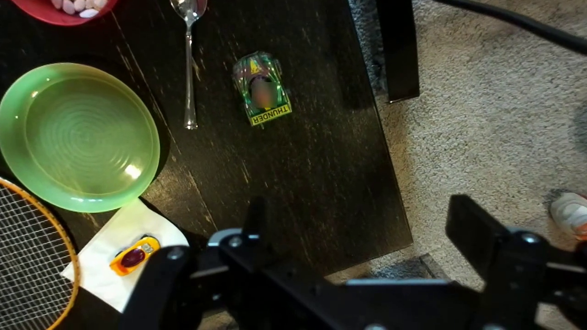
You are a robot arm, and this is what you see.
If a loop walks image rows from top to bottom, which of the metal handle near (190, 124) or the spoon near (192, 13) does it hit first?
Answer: The spoon.
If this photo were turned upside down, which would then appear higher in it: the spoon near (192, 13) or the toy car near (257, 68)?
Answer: The toy car.
